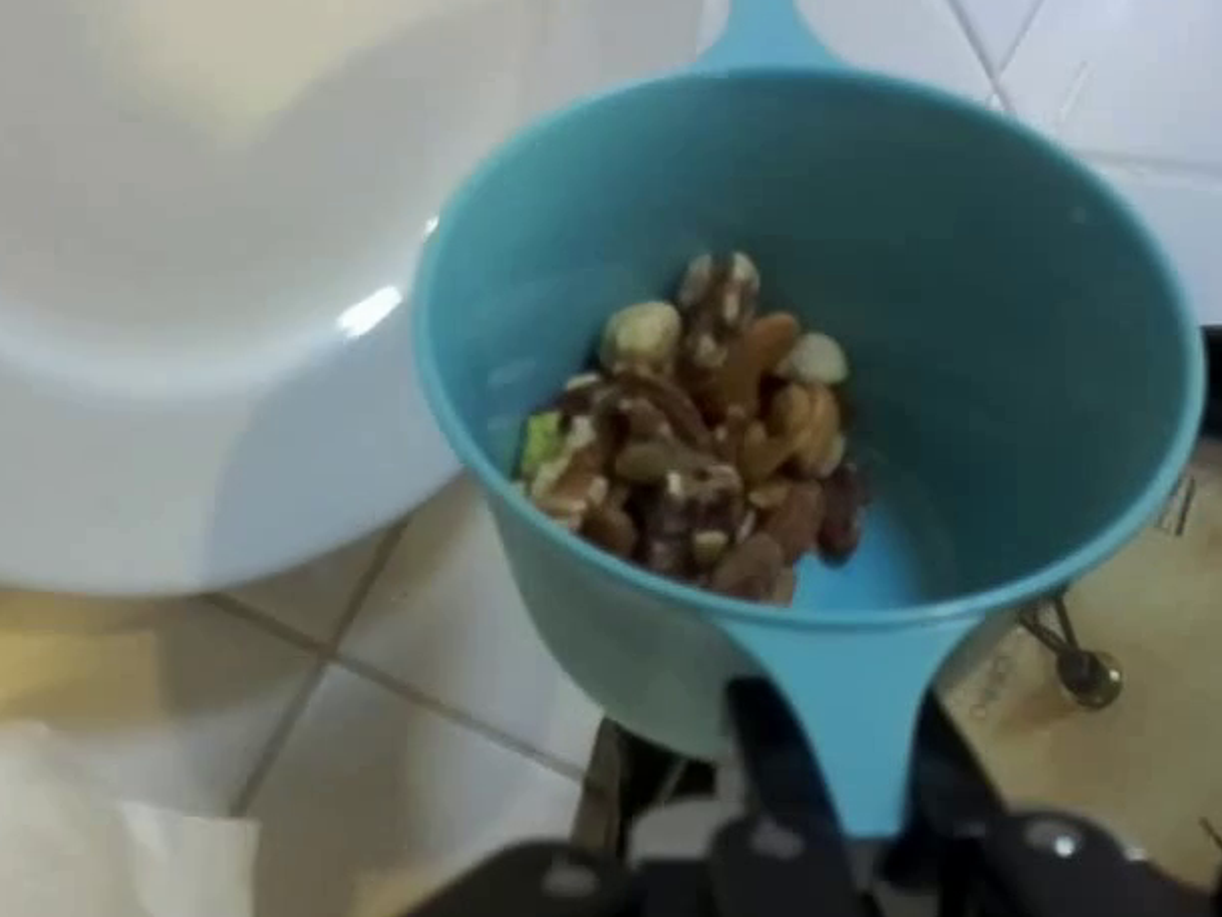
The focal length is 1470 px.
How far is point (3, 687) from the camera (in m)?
0.27
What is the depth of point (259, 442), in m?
0.27
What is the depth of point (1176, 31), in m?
0.42
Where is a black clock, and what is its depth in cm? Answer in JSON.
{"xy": [1210, 689], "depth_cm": 30.8}
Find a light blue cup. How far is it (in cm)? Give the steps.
Position in the image: (1010, 285)
Endpoints: (556, 660), (1000, 115)
Span in pixels = sqrt((1000 - 556)**2 + (660 - 115)**2) = 703 px
True span ~ 9.4 cm
Distance from the camera = focal length * true span / span in pixels = 1470 * 9.4 / 703 = 19.7 cm
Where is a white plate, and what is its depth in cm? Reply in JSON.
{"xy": [87, 468], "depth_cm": 24.8}
